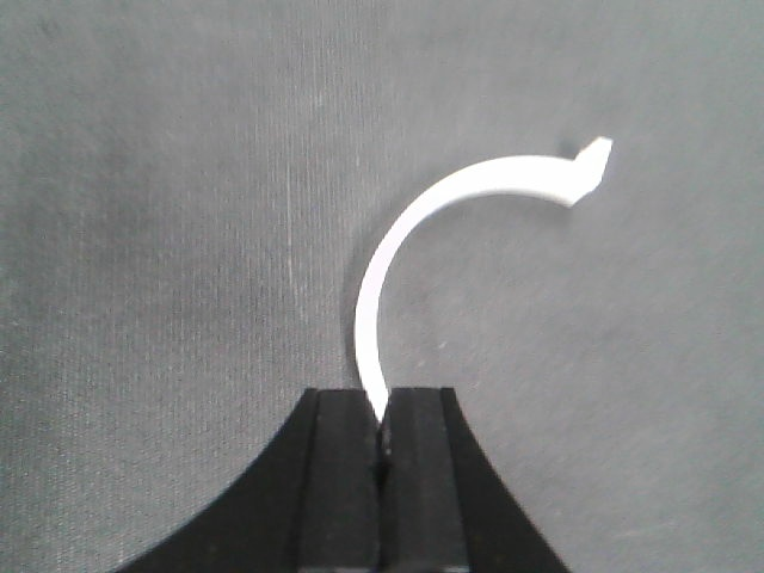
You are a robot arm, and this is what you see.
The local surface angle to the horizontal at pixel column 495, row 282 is 0 deg.
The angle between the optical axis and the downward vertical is 12 deg.
